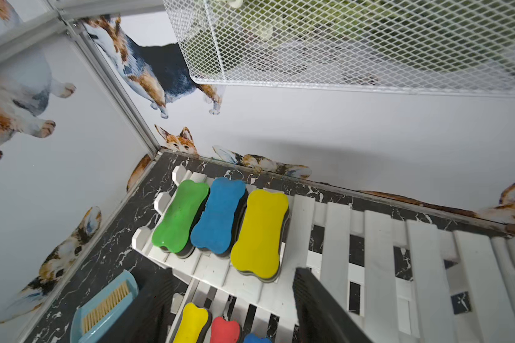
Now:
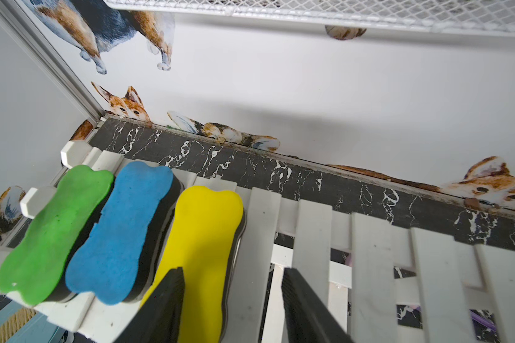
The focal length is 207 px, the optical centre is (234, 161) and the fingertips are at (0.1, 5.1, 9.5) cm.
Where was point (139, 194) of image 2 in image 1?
[226, 195]
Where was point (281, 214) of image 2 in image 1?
[315, 211]
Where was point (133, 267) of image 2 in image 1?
[228, 234]
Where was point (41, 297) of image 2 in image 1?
[178, 249]
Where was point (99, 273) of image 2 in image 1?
[209, 237]
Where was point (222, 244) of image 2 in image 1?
[279, 222]
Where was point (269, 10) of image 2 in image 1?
[302, 84]
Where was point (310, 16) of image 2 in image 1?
[328, 86]
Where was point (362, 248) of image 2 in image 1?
[371, 231]
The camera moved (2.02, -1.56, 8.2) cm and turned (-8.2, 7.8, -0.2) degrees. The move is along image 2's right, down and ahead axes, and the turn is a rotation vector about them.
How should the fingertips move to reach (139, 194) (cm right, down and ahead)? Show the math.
Same point in image 1: (226, 195)
Lens distortion: small
With the camera's turn undone = (226, 195) rotated by (8.2, -7.8, 0.2) degrees = (198, 165)
Disparity in x = 198 - 139 = 59 px
Pixels from centre = 198 - 234 = -36 px
Depth = (focal length · move right - pixels from centre · move ahead) / disparity = (207 · 2.02 - (-36) · 8.2) / 59 = (418.14 - (-295.2)) / 59 = 713.34 / 59 = 12.1 cm
Right of the camera = (x - centre x) · depth / focal length = (139 - 234) · 12.1 / 207 = -5.6 cm
Down from the camera = (y - centre y) · depth / focal length = (194 - 161) · 12.1 / 207 = 1.9 cm
From the fingertips = (right, down, depth) - fingertips = (-5.6, 1.9, 12.1) - (0.1, 5.1, 9.5) = (-5.7, -3.2, 2.6) cm
Is that point where the fingertips would close? no
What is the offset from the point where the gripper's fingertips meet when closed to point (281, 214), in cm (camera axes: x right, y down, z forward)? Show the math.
Same point in image 1: (315, 211)
Lens distortion: small
With the camera's turn undone = (315, 211) rotated by (8.2, -7.8, 0.2) degrees = (282, 179)
Disparity in y = 179 - 214 = -35 px
Pixels from centre = 179 - 161 = 18 px
Depth = (focal length · move down - pixels from centre · move ahead) / disparity = (207 · (-1.56) - 18 · 8.2) / (-35) = (-322.92 - 147.6) / (-35) = -470.52 / (-35) = 13.4 cm
Right of the camera ≈ 3.1 cm
Down from the camera ≈ 3.2 cm
From the fingertips = (right, down, depth) - fingertips = (3.1, 3.2, 13.4) - (0.1, 5.1, 9.5) = (3.0, -1.9, 3.9) cm
Is that point where the fingertips would close? no
